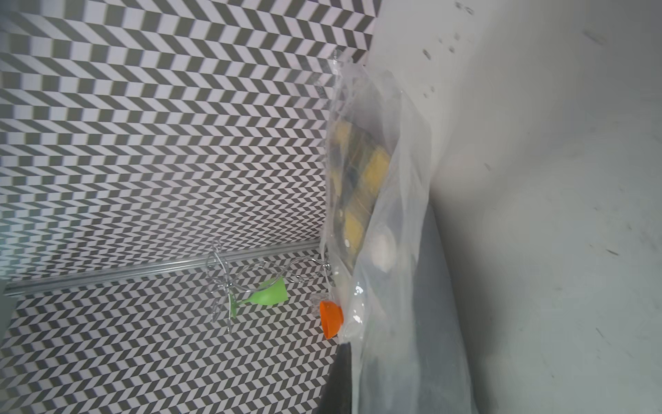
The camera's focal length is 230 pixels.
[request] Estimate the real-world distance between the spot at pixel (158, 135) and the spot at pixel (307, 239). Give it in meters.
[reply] 0.638 m.
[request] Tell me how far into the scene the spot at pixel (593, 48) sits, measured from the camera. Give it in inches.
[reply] 5.2 in.
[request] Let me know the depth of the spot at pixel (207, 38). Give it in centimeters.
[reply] 31.5 cm.
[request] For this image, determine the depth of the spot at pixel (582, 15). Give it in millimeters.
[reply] 134 mm.
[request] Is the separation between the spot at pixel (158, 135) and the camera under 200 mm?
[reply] No.
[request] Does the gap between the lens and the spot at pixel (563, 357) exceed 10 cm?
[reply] Yes.
